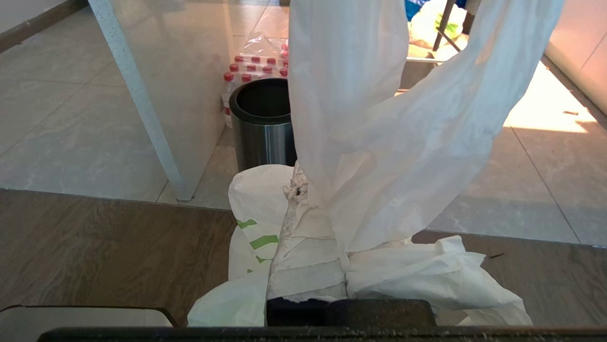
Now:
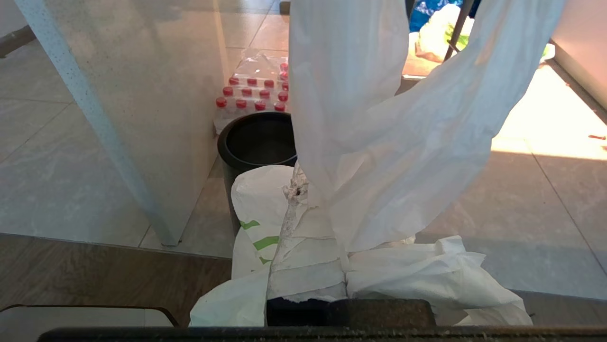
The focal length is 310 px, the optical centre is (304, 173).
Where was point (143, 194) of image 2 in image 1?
[164, 146]
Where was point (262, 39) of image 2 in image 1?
[263, 27]
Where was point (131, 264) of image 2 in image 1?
[150, 215]
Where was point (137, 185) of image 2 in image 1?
[159, 138]
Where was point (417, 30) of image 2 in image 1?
[409, 20]
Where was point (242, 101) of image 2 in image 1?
[247, 75]
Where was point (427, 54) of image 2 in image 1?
[418, 42]
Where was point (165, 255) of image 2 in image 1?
[180, 208]
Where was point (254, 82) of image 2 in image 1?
[257, 60]
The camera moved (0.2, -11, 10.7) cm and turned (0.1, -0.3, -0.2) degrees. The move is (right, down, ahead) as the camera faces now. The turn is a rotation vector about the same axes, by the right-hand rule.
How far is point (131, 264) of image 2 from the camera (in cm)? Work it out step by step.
Same point in image 1: (150, 215)
Lens distortion: small
Without the rotation = (150, 215) rotated by (-0.1, 0.3, 0.2) degrees = (152, 215)
Parallax in y = 215 - 264 = -49 px
Pixels from centre = 215 - 173 = 42 px
Depth = (focal length × move down - pixels from centre × move ahead) / parallax = (310 × (-11) - 42 × 10.7) / (-49) = (-3410 - 449.4) / (-49) = -3859.4 / (-49) = 78.8 cm
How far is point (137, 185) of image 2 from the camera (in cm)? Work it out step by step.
Same point in image 1: (159, 138)
Lens distortion: small
Without the rotation = (159, 138) rotated by (-0.1, 0.3, 0.2) degrees = (161, 138)
Parallax in y = 138 - 185 = -47 px
Pixels from centre = 138 - 173 = -35 px
Depth = (focal length × move down - pixels from centre × move ahead) / parallax = (310 × (-11) - (-35) × 10.7) / (-47) = (-3410 - (-374.5)) / (-47) = -3035.5 / (-47) = 64.6 cm
